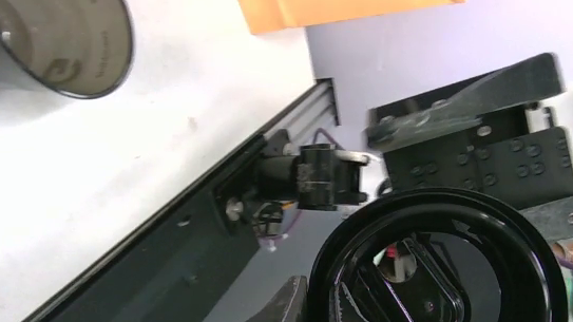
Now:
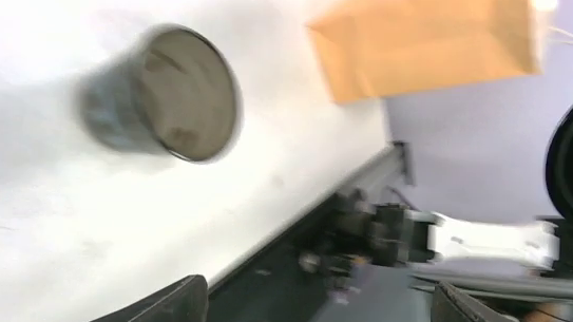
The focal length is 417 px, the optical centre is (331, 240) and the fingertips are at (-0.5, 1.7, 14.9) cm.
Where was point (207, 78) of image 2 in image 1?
out of view
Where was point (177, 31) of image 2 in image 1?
out of view
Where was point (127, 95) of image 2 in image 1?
out of view
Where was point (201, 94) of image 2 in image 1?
[82, 14]
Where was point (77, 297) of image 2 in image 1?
out of view
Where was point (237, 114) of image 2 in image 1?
[135, 39]
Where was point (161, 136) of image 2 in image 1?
[33, 66]
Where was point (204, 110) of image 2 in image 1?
[90, 35]
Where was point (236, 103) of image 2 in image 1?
[132, 27]
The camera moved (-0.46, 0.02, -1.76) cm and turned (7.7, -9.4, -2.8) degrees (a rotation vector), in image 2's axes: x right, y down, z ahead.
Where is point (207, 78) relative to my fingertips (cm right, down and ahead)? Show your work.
Same point in image 1: out of view, so can't triangulate
Depth ~ 29.3 cm
Right of the camera = (x - centre x) * depth / focal length = (207 - 331) * 29.3 / 417 = -8.7 cm
Down from the camera = (y - centre y) * depth / focal length = (78 - 240) * 29.3 / 417 = -11.4 cm
Offset = (right, down, depth) - fingertips = (-8.7, -11.4, 29.3) - (-0.5, 1.7, 14.9) = (-8.2, -13.1, 14.4) cm
Between the fingers? no
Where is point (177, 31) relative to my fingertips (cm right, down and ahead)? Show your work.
Same point in image 1: out of view, so can't triangulate
Depth ~ 26.4 cm
Right of the camera ~ -9.9 cm
Down from the camera ~ -13.4 cm
Offset = (right, down, depth) - fingertips = (-9.9, -13.4, 26.4) - (-0.5, 1.7, 14.9) = (-9.4, -15.1, 11.5) cm
Between the fingers? no
